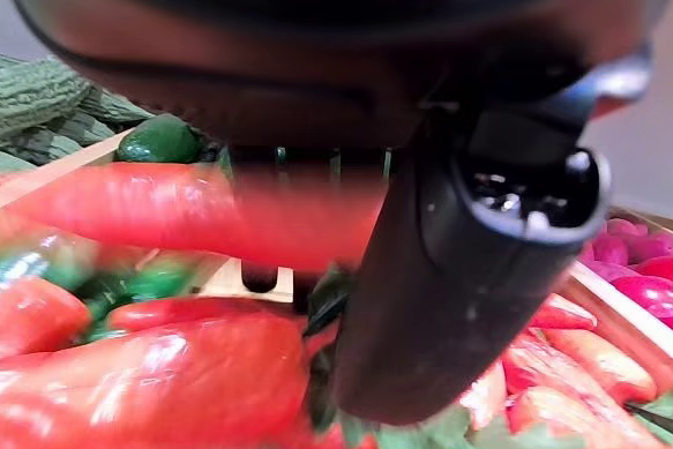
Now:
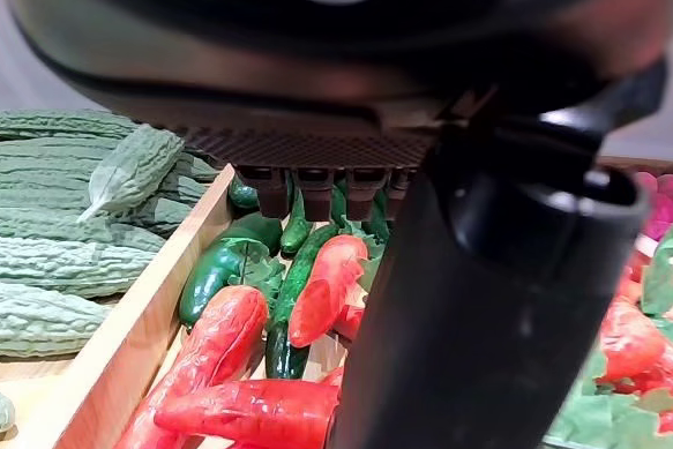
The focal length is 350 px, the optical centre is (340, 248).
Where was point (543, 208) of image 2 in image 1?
on the gripper
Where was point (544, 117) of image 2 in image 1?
moved
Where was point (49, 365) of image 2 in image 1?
out of view
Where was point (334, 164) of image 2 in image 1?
on the gripper
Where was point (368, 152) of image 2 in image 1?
on the gripper
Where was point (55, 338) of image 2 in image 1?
out of view
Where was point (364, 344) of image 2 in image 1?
on the gripper
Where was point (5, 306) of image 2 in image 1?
out of view
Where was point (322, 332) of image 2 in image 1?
hidden
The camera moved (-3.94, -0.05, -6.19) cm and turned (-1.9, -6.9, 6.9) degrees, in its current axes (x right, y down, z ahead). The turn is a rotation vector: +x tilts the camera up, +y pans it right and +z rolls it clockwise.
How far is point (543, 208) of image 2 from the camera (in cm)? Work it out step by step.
Match in image 1: it moves with the camera, so can't triangulate
Depth by eye ≈ 3.9 cm
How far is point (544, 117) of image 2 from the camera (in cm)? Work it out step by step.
Match in image 1: it moved, so can't triangulate
Depth by eye ≈ 4.7 cm
